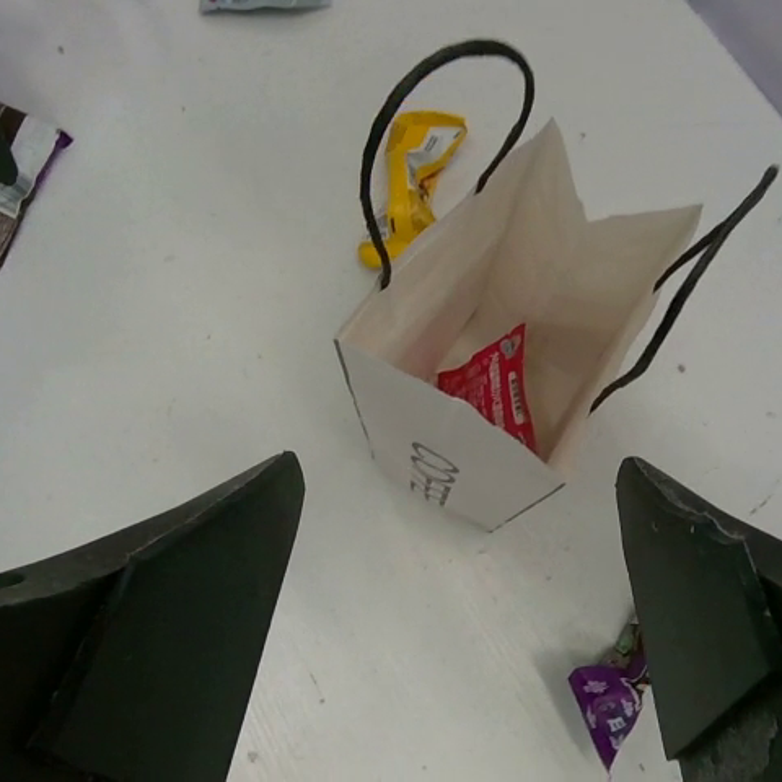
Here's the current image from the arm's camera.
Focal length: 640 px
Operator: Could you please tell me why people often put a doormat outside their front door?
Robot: People use it to wipe dirt and moisture off their shoes before going inside.
Operator: Along the gripper's pointing direction, how far is the fingertip plane from the red snack at (494, 386)? Use inches. Tell me briefly.
Robot: Something like 7 inches.
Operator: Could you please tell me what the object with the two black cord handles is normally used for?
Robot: It is normally used for carrying items such as shopping or small gifts.
Operator: Please report the distance between the fingertips and the purple snack at (608, 706). Use inches. Answer in a sentence.
Robot: I'd put it at 11 inches.
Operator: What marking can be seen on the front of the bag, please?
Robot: Dark printed lettering
Operator: How far am I from the paper bag at (455, 427), measured at the fingertips? Use inches. Answer in a sentence.
Robot: It measures 4 inches.
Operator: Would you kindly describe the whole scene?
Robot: An open, pale paper bag with dark cord handles stands on a white surface, with a red packet inside it. A yellow packet lies behind the bag, a purple one is at the lower right, and parts of other packets show at the left and top edges. Two dark gripper fingers reach in from the lower corners.
